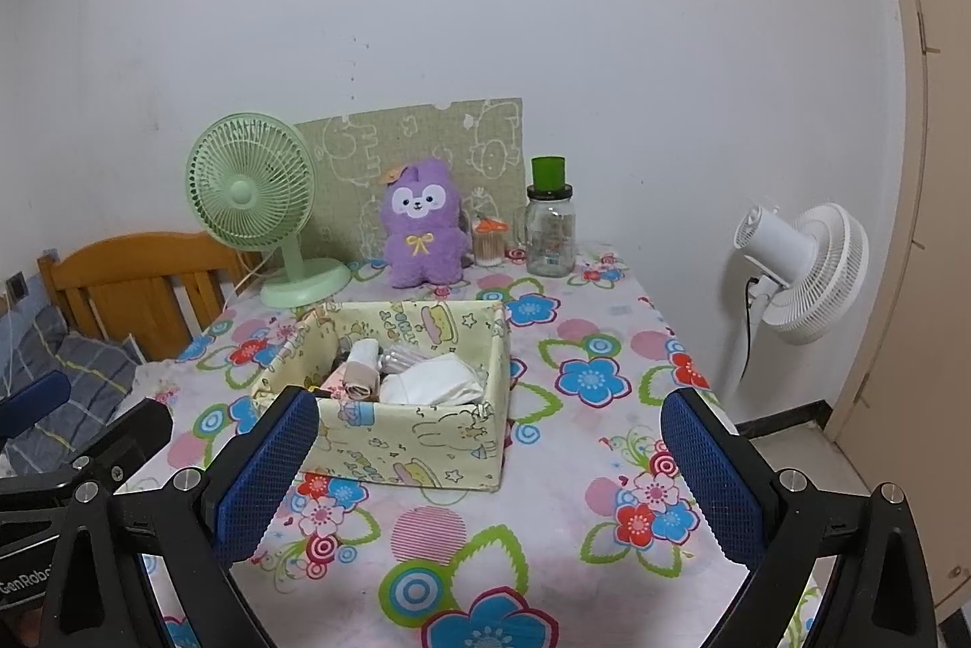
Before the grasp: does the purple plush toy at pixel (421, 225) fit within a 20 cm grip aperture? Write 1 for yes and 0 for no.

1

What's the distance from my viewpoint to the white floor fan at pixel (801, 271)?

Looks like 59.9 cm.

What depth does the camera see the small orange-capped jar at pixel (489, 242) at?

I'd say 69.9 cm.

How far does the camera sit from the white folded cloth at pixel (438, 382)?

I'd estimate 32.1 cm.

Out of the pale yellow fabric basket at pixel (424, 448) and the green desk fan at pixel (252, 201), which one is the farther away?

I think the green desk fan.

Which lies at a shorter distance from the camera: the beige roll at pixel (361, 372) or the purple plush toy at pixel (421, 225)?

That's the beige roll.

